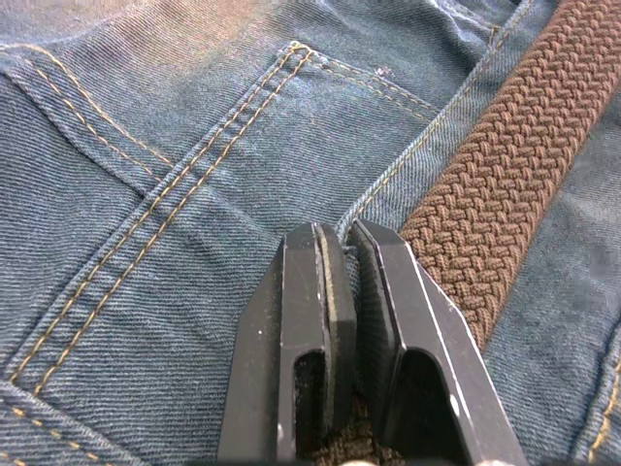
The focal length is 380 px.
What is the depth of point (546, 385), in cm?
8.7
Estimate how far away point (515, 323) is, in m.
0.097
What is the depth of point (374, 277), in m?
0.070
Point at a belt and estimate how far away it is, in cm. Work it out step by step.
Position in the image: (506, 184)
Endpoints: (470, 134), (563, 181)
Size in pixels = √((563 - 470)² + (181 - 134)²) = 104 px
Actual size ≈ 2.9 cm
Depth = focal length · actual size / size in pixels = 380 · 2.9 / 104 = 10.6 cm
